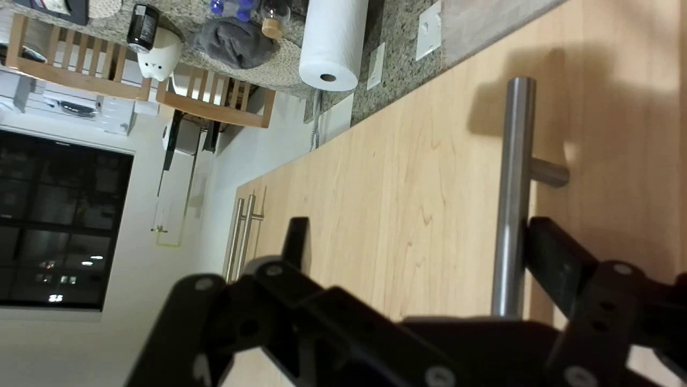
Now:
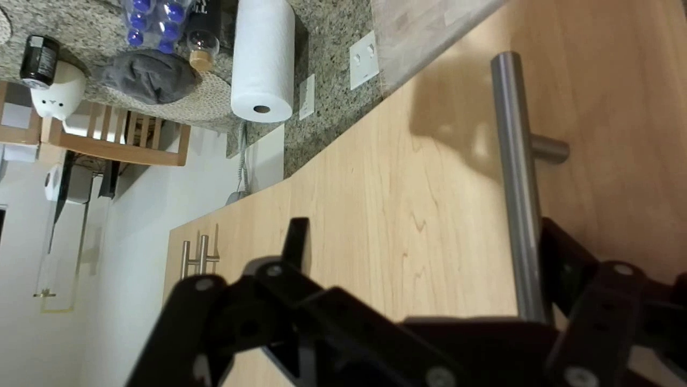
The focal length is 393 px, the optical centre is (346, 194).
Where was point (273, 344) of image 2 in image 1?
on the gripper
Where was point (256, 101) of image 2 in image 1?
[322, 69]
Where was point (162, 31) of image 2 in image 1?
[239, 1]
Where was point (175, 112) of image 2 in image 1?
[258, 76]
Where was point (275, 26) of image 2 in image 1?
out of view
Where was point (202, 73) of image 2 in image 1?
[280, 40]
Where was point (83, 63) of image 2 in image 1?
[179, 30]
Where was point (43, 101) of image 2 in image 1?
[146, 63]
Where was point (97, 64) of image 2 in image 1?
[190, 30]
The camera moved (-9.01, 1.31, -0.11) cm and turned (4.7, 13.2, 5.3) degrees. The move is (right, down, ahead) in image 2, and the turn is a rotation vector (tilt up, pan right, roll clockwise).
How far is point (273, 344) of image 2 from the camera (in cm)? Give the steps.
In image 1: it moves with the camera, so can't triangulate
Depth by eye: about 11.5 cm
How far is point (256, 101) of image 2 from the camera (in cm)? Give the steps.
In image 1: (322, 69)
Lens distortion: small
Without the rotation = (322, 69) rotated by (-4.7, -13.2, -5.3) degrees = (219, 106)
Shift in x = 219 - 256 = -37 px
Pixels from centre = 219 - 346 = -127 px
Depth = (focal length * move right - pixels from centre * move ahead) / shift = (393 * (-9.01) - (-127) * (-0.11)) / (-37) = (-3540.93 - 13.97) / (-37) = -3554.9 / (-37) = 96.1 cm
